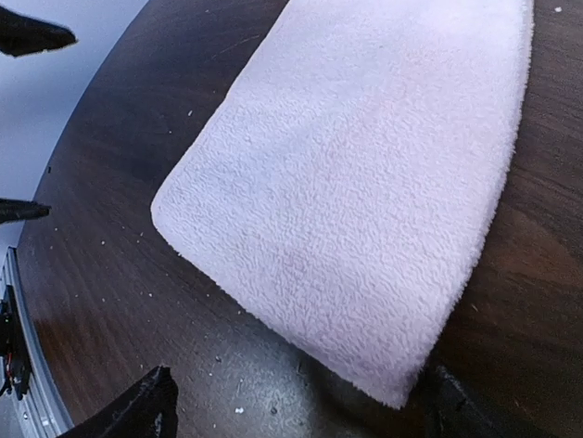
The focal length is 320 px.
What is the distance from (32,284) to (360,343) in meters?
0.42

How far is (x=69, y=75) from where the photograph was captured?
408mm

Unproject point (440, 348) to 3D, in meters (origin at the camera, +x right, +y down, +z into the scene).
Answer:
(0.053, 0.046, 0.097)

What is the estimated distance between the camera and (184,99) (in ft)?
0.74

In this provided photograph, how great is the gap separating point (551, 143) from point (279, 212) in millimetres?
119

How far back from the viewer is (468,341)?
9.3 centimetres

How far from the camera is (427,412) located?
0.273 feet

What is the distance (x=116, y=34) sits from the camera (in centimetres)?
44.0

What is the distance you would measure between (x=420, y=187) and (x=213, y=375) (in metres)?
0.13

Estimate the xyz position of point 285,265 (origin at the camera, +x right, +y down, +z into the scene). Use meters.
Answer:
(-0.002, 0.018, 0.119)

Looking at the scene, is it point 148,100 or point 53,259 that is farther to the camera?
point 53,259

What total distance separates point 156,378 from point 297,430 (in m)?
0.07

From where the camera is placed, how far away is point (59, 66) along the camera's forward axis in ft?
1.28

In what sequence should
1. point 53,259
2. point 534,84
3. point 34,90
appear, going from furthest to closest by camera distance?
point 34,90
point 53,259
point 534,84

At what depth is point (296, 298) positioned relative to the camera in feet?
0.37

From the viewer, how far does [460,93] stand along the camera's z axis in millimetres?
104

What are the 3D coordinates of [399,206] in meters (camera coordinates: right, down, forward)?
(0.037, -0.004, 0.105)

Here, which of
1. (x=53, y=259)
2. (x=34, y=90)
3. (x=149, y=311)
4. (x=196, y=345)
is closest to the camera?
(x=196, y=345)

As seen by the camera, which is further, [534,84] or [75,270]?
[75,270]

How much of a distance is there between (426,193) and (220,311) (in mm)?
109

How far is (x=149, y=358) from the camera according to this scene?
0.16 metres

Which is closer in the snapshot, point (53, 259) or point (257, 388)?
point (257, 388)

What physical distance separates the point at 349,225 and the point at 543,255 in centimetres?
7.5
